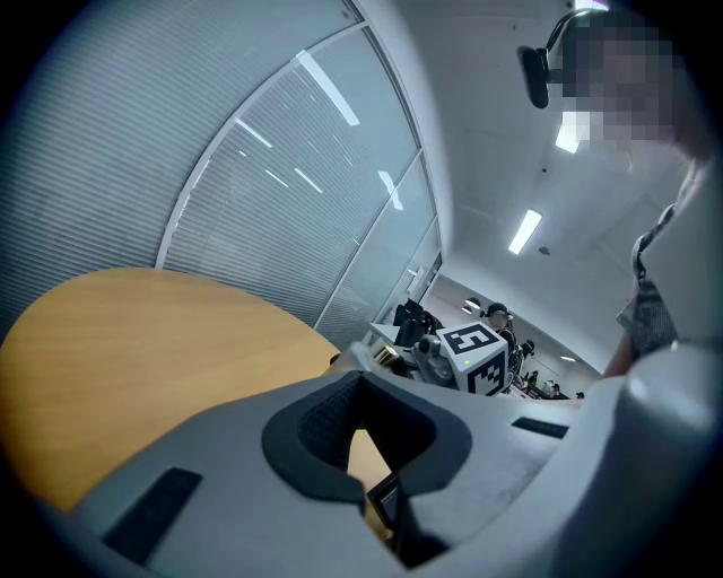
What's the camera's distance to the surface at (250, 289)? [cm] 84 centimeters
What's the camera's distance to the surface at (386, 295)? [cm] 221 centimeters
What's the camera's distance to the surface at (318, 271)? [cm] 115 centimeters
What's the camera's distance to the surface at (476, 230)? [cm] 330 centimeters
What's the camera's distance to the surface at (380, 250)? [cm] 158 centimeters
